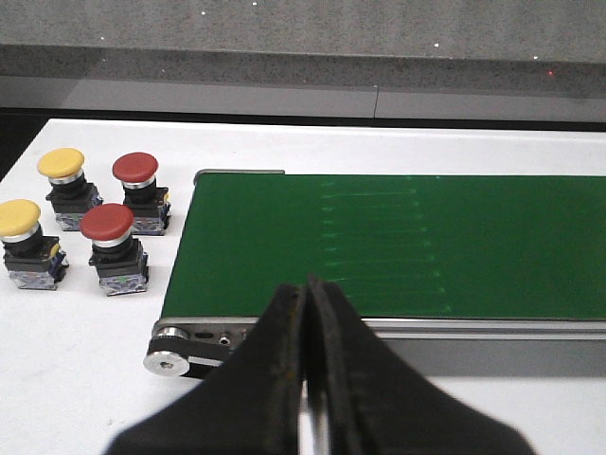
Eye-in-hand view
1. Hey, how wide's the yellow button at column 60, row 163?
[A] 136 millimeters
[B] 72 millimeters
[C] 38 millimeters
C
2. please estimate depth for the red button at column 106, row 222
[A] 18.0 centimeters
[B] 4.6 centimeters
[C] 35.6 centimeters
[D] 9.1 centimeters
C
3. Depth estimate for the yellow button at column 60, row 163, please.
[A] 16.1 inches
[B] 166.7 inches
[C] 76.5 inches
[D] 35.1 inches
A
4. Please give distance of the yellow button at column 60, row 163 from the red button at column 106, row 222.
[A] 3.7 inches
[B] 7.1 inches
A
